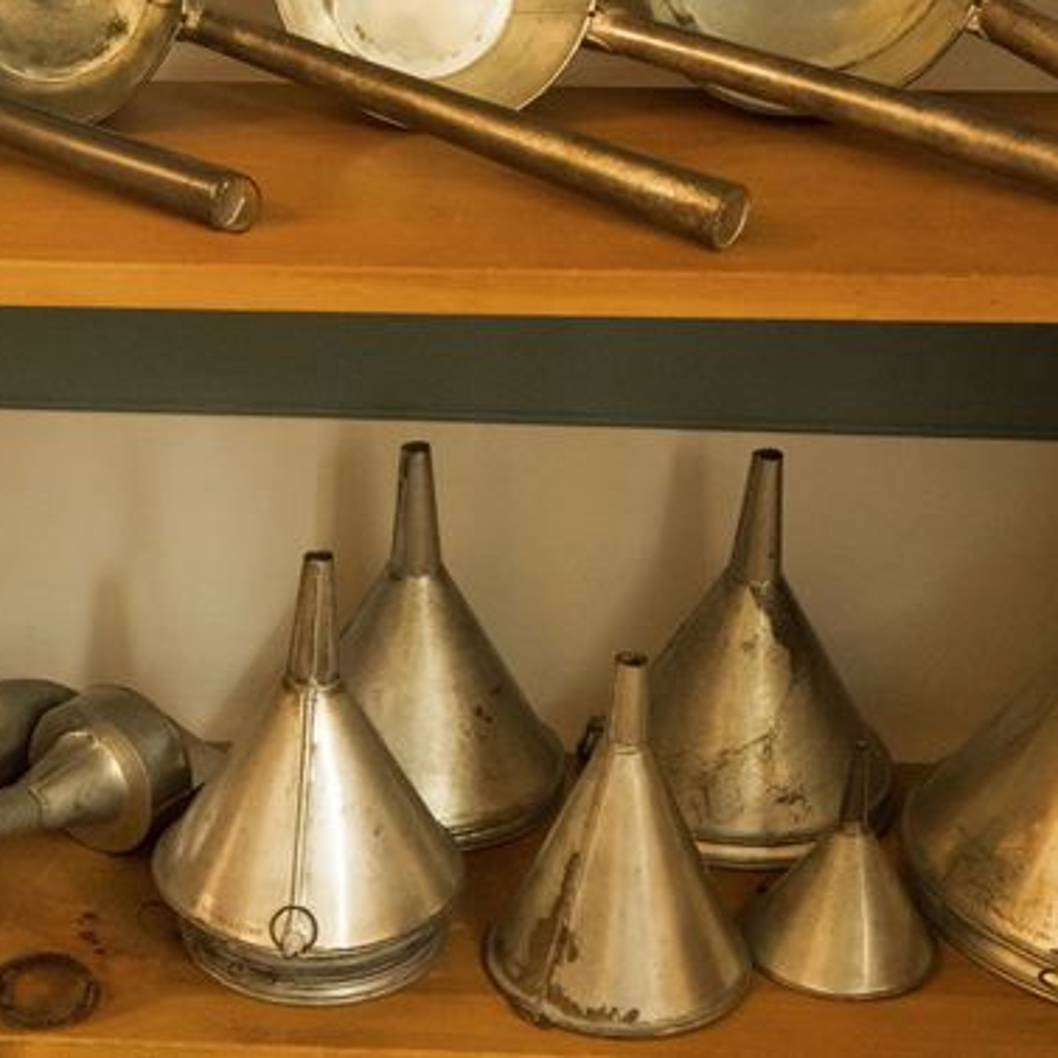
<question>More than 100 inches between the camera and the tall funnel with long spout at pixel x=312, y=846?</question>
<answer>no</answer>
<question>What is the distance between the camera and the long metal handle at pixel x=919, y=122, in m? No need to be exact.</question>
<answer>1.45 meters</answer>
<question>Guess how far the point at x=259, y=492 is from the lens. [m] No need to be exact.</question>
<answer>1.75 meters</answer>
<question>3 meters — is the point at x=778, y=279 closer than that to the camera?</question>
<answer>yes</answer>
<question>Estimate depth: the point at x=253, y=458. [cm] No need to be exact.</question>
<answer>174 centimeters</answer>
